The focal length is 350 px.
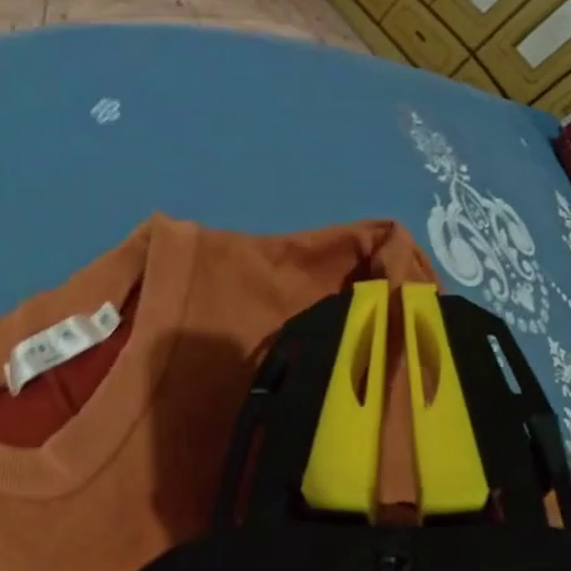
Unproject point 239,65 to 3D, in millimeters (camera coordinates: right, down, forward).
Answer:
(-78, -292, 437)

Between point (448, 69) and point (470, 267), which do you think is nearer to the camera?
point (470, 267)

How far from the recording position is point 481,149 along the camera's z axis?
25.39 inches

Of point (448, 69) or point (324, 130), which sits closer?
point (324, 130)

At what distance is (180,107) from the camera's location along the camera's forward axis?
0.372 meters

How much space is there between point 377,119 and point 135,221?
1.314 ft

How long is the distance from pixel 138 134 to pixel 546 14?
2.275m

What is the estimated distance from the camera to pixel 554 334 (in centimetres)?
46.9

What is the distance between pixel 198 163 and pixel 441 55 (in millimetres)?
2411

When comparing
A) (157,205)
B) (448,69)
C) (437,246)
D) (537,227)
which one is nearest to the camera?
(157,205)

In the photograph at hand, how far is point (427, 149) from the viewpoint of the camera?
54.2 centimetres

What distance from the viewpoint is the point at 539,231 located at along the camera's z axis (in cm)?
61.1

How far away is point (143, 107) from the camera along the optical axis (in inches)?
13.86

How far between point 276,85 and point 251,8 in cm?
210.2

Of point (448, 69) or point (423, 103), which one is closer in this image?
point (423, 103)

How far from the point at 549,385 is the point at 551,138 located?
1.078 metres

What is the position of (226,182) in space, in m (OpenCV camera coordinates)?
(-0.063, -0.103, 0.359)

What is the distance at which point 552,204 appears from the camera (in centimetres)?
71.1

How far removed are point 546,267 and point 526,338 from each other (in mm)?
227

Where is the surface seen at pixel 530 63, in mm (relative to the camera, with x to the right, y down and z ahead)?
(1294, -1327, 1456)

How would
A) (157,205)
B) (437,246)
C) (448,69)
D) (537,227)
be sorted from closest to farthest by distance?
1. (157,205)
2. (437,246)
3. (537,227)
4. (448,69)

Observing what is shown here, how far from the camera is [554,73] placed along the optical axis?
53.11 inches

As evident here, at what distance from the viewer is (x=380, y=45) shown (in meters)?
2.325
